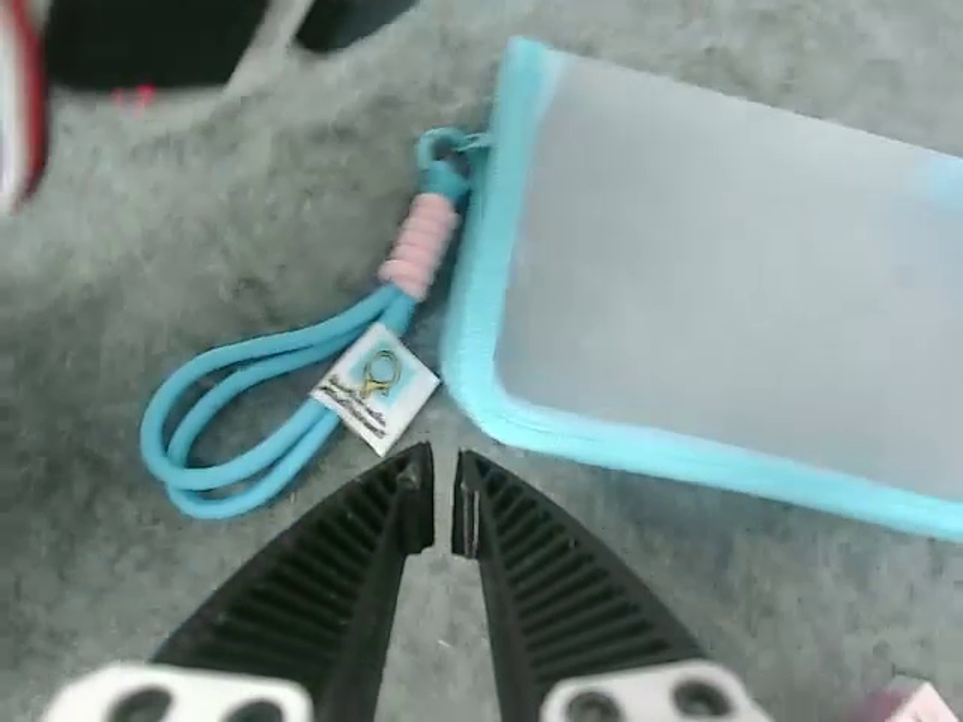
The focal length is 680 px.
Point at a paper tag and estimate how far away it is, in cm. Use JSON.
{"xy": [376, 387], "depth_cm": 20.8}
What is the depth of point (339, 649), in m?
0.081
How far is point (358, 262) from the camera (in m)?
0.214
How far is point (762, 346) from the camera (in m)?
0.234
